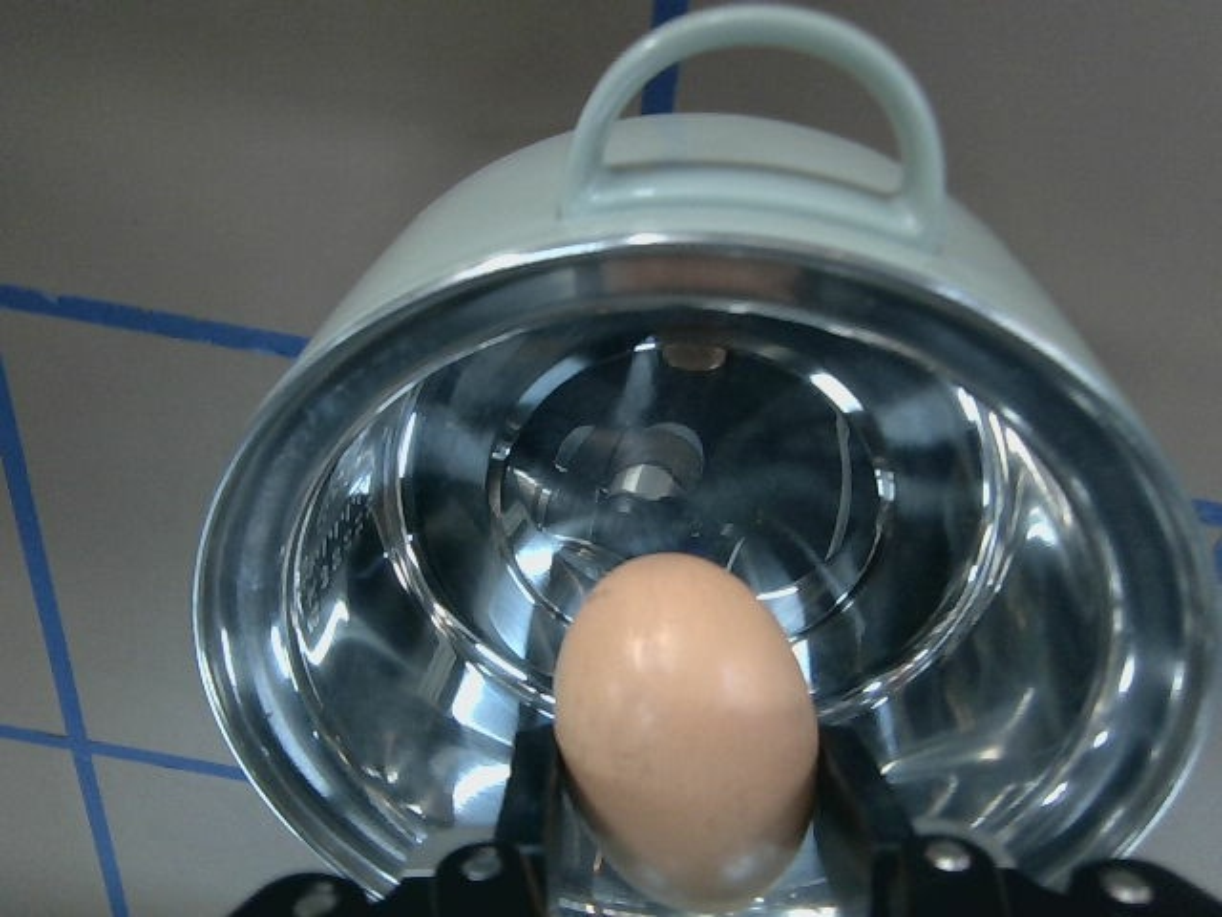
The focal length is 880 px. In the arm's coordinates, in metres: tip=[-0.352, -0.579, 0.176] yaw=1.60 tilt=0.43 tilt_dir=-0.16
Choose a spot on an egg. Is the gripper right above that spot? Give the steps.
Egg: pixel (684, 711)
Going straight down, the gripper lands at: (684, 778)
Error right in the image ≈ 0.000 m
Error up in the image ≈ 0.028 m
Image right, in the arm's axes = (cos(yaw), sin(yaw)) = (cos(1.60), sin(1.60)) = (-0.029, 1.000)
Image up, in the arm's axes = (-sin(yaw), cos(yaw)) = (-1.000, -0.029)
Move = error right × image right + error up × image up = 0.000 × (-0.029, 1.000) + 0.028 × (-1.000, -0.029) = (-0.028, -0.001) m
Goal = tip + move = (-0.352, -0.579) + (-0.028, -0.001) = (-0.380, -0.580) m
Length of the move = √((-0.028)² + (-0.001)²) = 0.028 m
Lined up (within 0.02 m)? 0.028 ≥ 0.02, so no
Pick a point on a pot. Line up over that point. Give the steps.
Pot: pixel (913, 501)
Going straight down, the gripper lands at: (684, 778)
Error right in the image ≈ 0.071 m
Error up in the image ≈ -0.022 m, ignoring height (the point only appears above the landing spot because of the viewpoint)
Image right, in the arm's axes = (cos(yaw), sin(yaw)) = (cos(1.60), sin(1.60)) = (-0.029, 1.000)
Image up, in the arm's axes = (-sin(yaw), cos(yaw)) = (-1.000, -0.029)
Move = error right × image right + error up × image up = 0.071 × (-0.029, 1.000) + (-0.022) × (-1.000, -0.029) = (0.020, 0.072) m
Goal = tip + move = (-0.352, -0.579) + (0.020, 0.072) = (-0.332, -0.507) m
Length of the move = √(0.020² + 0.072²) = 0.075 m
Lined up already (within 0.02 m)? 0.075 ≥ 0.02, so no
